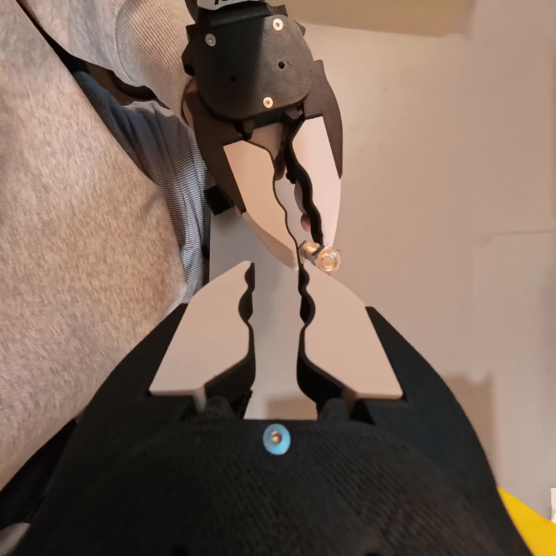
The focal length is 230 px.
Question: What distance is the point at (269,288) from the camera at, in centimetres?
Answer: 27 centimetres

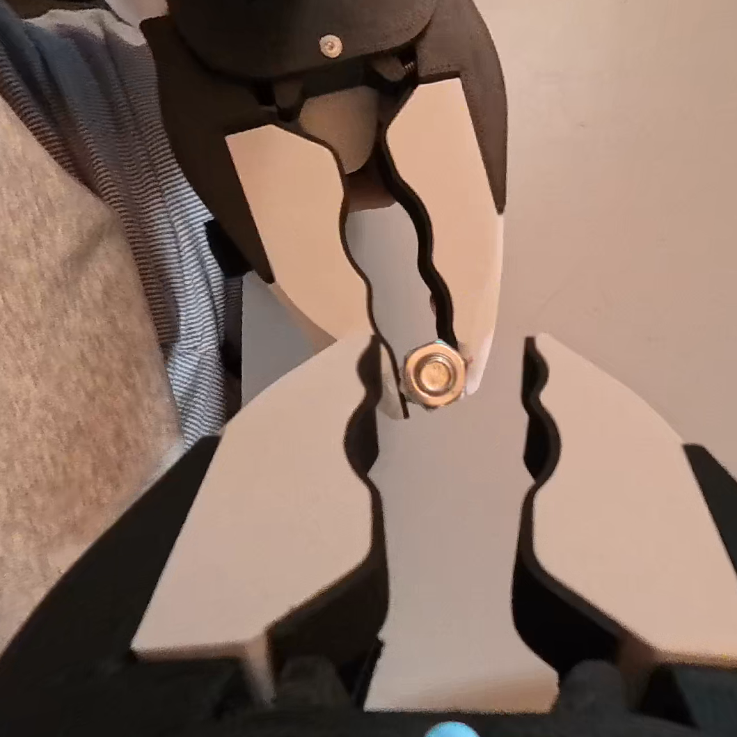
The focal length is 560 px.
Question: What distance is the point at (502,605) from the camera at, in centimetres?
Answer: 27 centimetres

